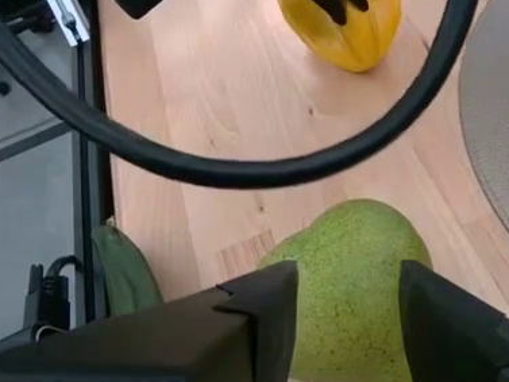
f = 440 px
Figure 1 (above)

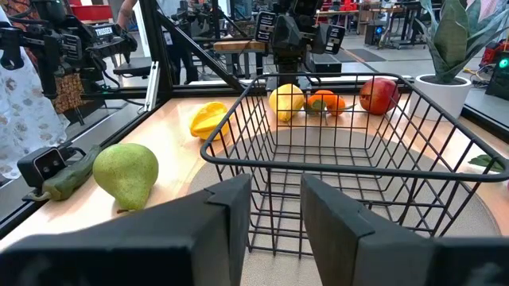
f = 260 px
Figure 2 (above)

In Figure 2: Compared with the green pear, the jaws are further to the right in the image.
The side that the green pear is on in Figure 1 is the right.
